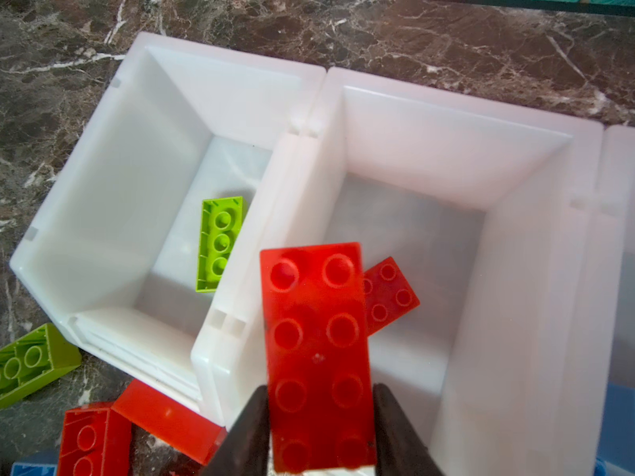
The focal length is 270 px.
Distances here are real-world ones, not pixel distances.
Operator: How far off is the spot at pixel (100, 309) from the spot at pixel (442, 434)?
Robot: approximately 21.9 cm
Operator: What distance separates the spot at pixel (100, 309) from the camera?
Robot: approximately 17.5 cm
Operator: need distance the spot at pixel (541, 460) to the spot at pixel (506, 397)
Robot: approximately 1.9 cm
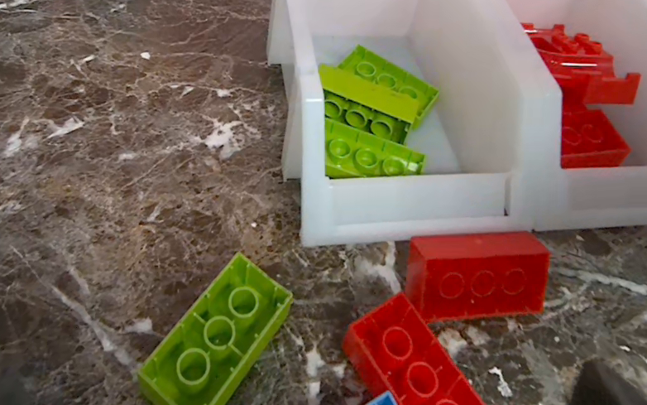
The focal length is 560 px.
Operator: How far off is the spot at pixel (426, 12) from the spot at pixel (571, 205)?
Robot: approximately 15.5 cm
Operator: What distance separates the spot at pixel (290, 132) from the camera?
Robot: approximately 31.0 cm
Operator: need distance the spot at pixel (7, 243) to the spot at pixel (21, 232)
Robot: approximately 0.8 cm
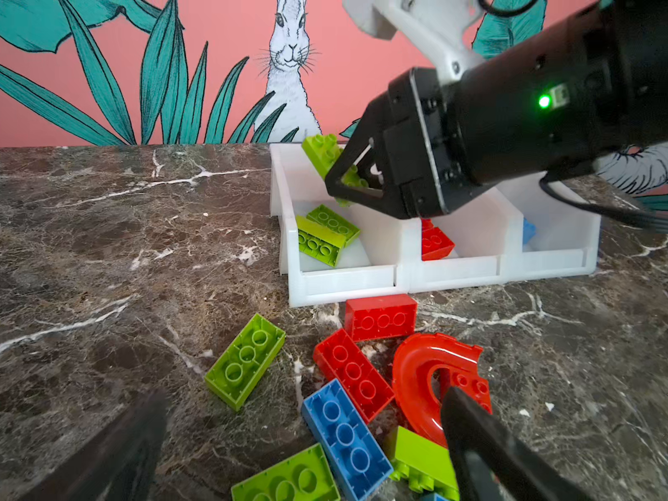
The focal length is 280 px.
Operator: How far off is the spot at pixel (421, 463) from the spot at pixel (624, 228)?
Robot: approximately 53.0 cm
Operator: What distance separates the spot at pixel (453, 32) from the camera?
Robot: approximately 16.7 cm
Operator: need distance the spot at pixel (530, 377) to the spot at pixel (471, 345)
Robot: approximately 5.3 cm
